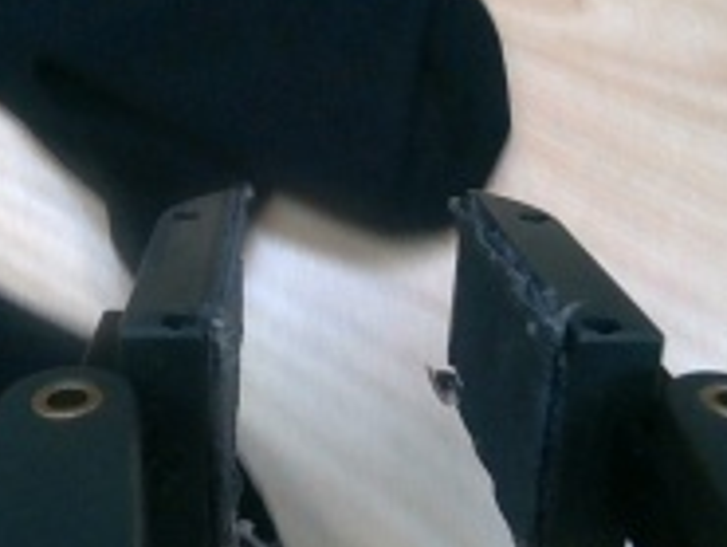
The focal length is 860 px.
I'd like the distance from the camera to point (316, 304).
Options: 0.101 metres | 0.182 metres | 0.584 metres | 0.326 metres
0.182 metres

quick check: point (583, 375) or point (650, 194) closer to cam?
Options: point (583, 375) | point (650, 194)
point (583, 375)

Report the depth value at point (387, 206).
Options: 0.056 metres | 0.186 metres | 0.102 metres
0.186 metres

Is point (288, 186) less than 0.3 metres from the camera?
Options: Yes | No
Yes

Between point (115, 226) and point (673, 13), which is nearer the lens?
Options: point (673, 13) | point (115, 226)
point (115, 226)

Measure the straight-line distance from point (673, 13) to point (387, 206).
Options: 0.014 metres | 0.053 metres | 0.028 metres | 0.101 metres
0.101 metres

